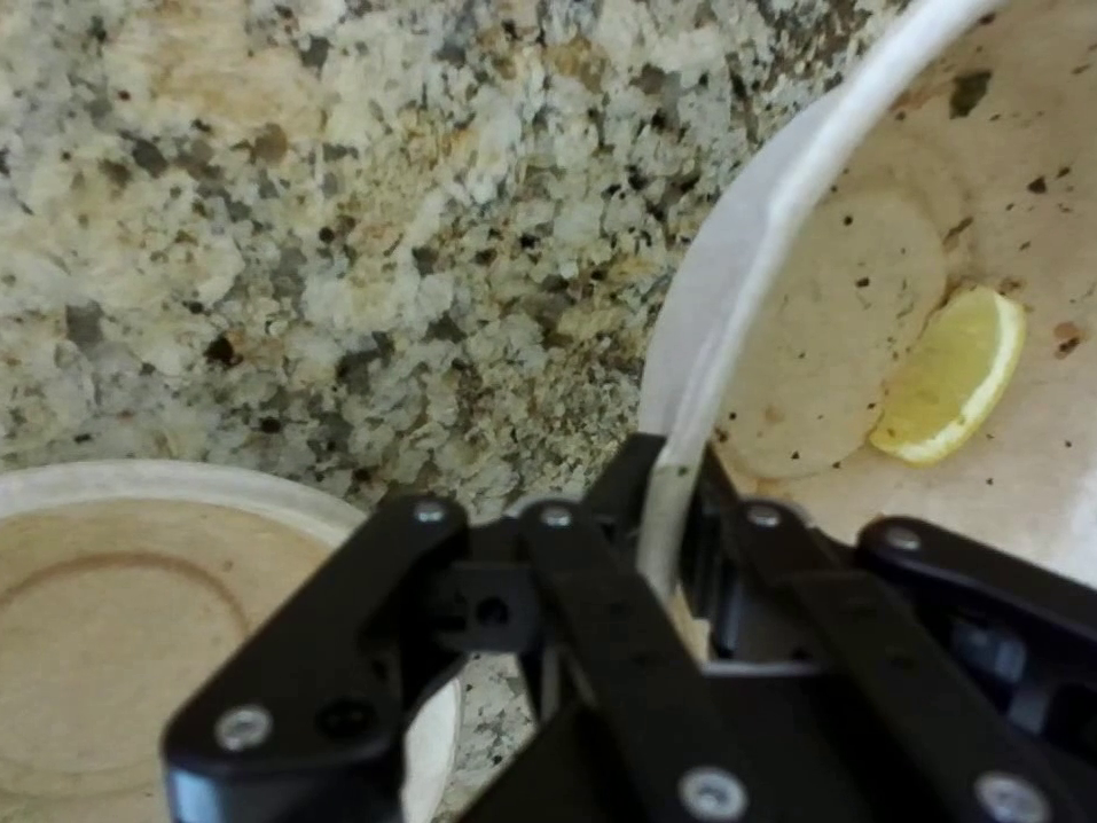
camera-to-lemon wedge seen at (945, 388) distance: 24.5 cm
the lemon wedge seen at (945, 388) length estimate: 5.4 cm
